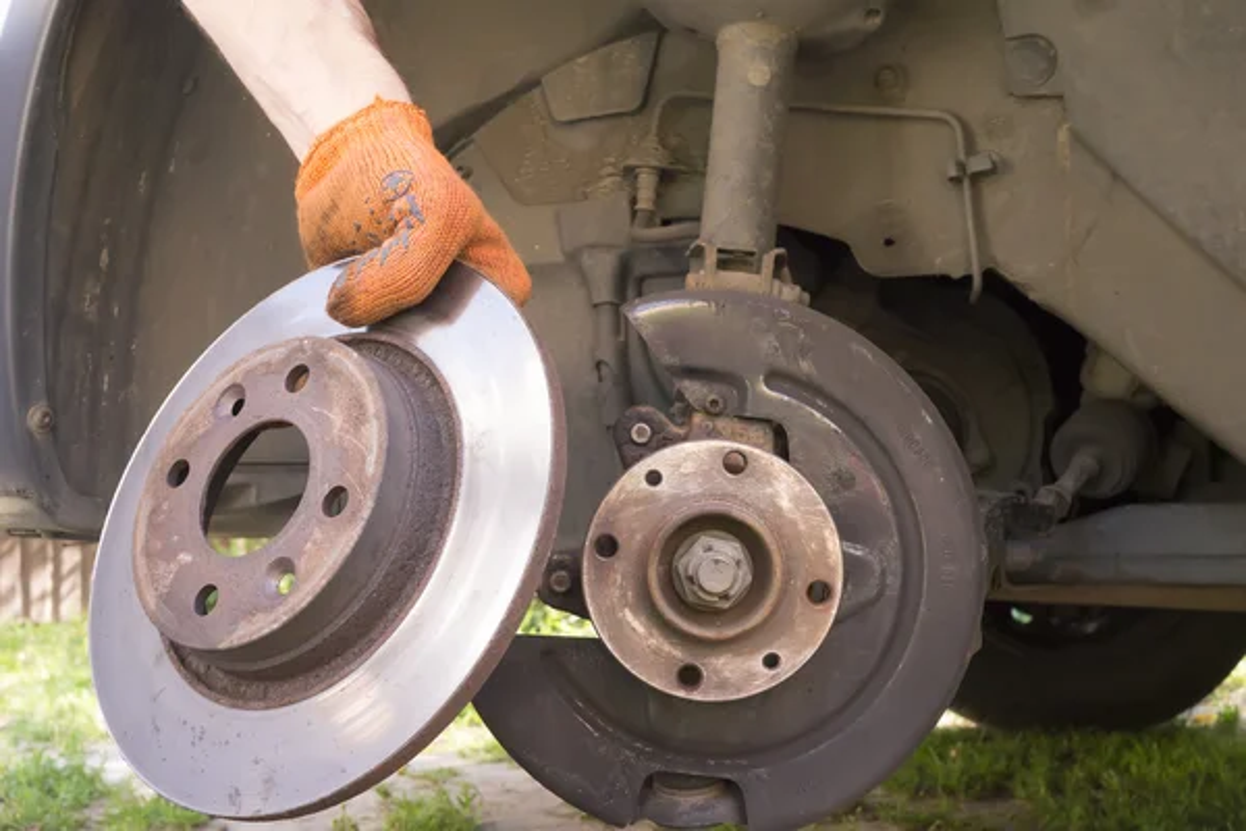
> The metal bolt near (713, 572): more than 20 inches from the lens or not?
Yes
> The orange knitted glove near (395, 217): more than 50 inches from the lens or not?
No
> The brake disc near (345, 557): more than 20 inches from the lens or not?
Yes
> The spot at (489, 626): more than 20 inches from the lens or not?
Yes
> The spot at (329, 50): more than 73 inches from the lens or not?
No
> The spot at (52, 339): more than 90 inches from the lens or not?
No
